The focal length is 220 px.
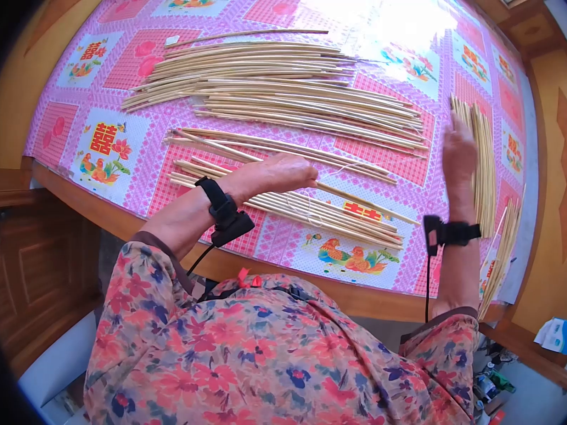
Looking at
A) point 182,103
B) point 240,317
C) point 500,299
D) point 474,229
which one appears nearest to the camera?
point 240,317

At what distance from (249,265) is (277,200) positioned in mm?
167

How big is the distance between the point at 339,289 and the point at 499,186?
825 mm

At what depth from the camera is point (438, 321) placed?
0.236 metres

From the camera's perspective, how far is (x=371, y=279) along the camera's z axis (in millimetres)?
527

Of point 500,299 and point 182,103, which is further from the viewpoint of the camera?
point 500,299

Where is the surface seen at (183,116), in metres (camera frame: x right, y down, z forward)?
(-0.256, -0.238, 0.470)

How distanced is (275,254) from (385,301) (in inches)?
13.62

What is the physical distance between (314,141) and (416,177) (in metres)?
0.306

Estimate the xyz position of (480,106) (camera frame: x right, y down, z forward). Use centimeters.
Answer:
(80.8, -44.8, 54.3)

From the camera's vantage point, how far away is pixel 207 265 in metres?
0.513

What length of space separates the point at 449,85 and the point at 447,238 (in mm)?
650

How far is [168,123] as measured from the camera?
1.525 feet

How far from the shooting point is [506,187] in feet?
1.872

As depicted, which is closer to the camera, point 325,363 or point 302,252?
point 325,363

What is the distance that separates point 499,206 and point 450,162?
2.296 feet

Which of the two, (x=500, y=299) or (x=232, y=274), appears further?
(x=500, y=299)

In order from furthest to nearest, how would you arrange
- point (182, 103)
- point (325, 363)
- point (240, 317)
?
point (182, 103)
point (240, 317)
point (325, 363)

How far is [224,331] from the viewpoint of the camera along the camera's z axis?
0.618 feet

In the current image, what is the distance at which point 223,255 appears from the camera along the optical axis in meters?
0.502

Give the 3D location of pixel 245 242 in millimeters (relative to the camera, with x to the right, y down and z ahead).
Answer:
(-90, 70, 498)

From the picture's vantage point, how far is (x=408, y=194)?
521 mm

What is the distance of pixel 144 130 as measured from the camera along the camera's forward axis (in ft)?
1.525
